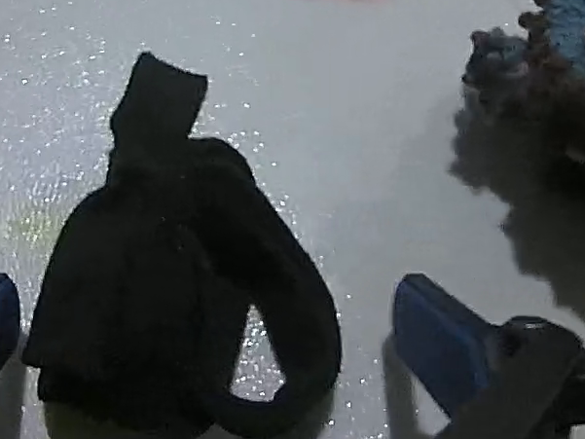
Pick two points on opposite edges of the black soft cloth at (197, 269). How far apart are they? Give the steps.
Real span: about 6.4 cm
Endpoints: (68, 216), (339, 327)
Span in pixels = sqrt((339 - 68)^2 + (327 - 216)^2) = 293 px
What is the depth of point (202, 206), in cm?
15.1
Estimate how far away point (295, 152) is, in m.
0.20
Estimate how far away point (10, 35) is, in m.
0.22
